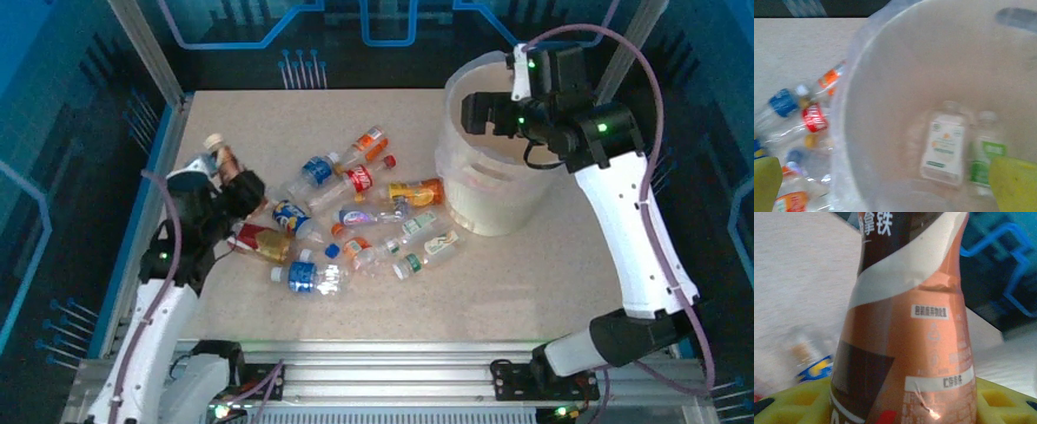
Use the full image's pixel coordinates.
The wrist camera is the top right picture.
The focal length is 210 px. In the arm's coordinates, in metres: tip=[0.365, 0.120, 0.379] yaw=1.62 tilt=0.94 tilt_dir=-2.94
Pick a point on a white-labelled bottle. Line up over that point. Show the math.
White-labelled bottle: pixel (943, 143)
Where the gripper would land: (919, 187)
Error right in the image: about 0.049 m
Error up in the image: about 0.072 m
Image right, in the arm's axes = (cos(yaw), sin(yaw)) = (cos(1.62), sin(1.62)) = (-0.049, 0.999)
Image up, in the arm's axes = (-sin(yaw), cos(yaw)) = (-0.999, -0.049)
Move = error right * image right + error up * image up = 0.049 * (-0.049, 0.999) + 0.072 * (-0.999, -0.049) = (-0.074, 0.045) m
Goal = tip + move = (0.365, 0.120) + (-0.074, 0.045) = (0.291, 0.165) m
Length of the move = sqrt((-0.074)^2 + 0.045^2) = 0.087 m
Lined up before the move (within 0.02 m)? 0.087 >= 0.02, so no
